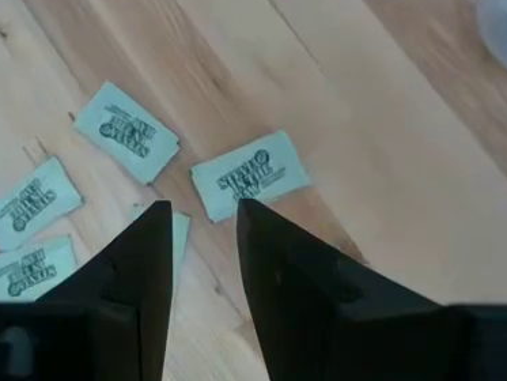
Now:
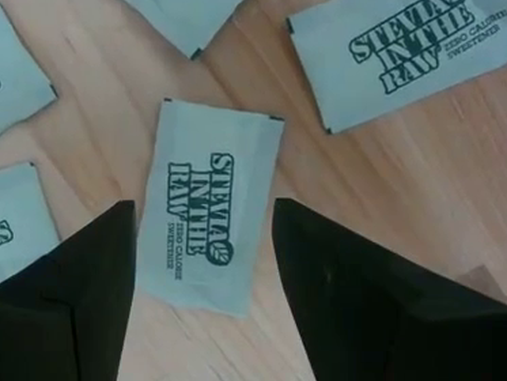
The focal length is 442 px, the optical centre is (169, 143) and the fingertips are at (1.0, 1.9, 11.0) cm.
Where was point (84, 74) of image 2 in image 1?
[96, 192]
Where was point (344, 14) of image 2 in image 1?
[215, 167]
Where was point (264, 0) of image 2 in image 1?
[178, 159]
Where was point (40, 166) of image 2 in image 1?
[72, 237]
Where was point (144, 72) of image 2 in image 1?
[124, 191]
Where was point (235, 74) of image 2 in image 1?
[166, 193]
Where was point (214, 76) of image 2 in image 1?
[156, 194]
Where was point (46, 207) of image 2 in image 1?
[74, 258]
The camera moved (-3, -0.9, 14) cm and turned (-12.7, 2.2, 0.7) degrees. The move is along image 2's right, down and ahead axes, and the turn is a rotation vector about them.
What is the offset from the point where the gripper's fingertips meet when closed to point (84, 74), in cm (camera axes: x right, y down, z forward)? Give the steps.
In image 1: (96, 192)
Lens distortion: small
Corrected for the turn = (96, 192) rotated by (12.7, -2.2, -0.7) degrees = (78, 95)
Disparity in y = 95 - 74 = 21 px
Pixels from centre = 95 - 143 = -48 px
Depth = (focal length * move down - pixels from centre * move ahead) / disparity = (442 * (-0.9) - (-48) * 14) / 21 = (-397.8 - (-672)) / 21 = 274.2 / 21 = 13.1 cm
Right of the camera = (x - centre x) * depth / focal length = (84 - 169) * 13.1 / 442 = -2.5 cm
Down from the camera = (y - centre y) * depth / focal length = (74 - 143) * 13.1 / 442 = -2.0 cm
From the fingertips = (right, down, depth) - fingertips = (-2.5, -2.0, 13.1) - (1.0, 1.9, 11.0) = (-3.5, -3.9, 2.1) cm
Would closing now pinch that exact spot? no
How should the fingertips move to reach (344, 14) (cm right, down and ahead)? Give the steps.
In image 1: (215, 167)
Lens distortion: small
Corrected for the turn = (215, 167) rotated by (12.7, -2.2, -0.7) degrees = (198, 68)
Disparity in x = 198 - 344 = -146 px
Pixels from centre = 198 - 169 = 29 px
Depth = (focal length * move right - pixels from centre * move ahead) / disparity = (442 * (-3) - 29 * 14) / (-146) = (-1326 - 406) / (-146) = -1732 / (-146) = 11.9 cm
Right of the camera = (x - centre x) * depth / focal length = (344 - 169) * 11.9 / 442 = 4.7 cm
Down from the camera = (y - centre y) * depth / focal length = (14 - 143) * 11.9 / 442 = -3.5 cm
From the fingertips = (right, down, depth) - fingertips = (4.7, -3.5, 11.9) - (1.0, 1.9, 11.0) = (3.7, -5.4, 0.9) cm
Would closing now pinch that exact spot? no
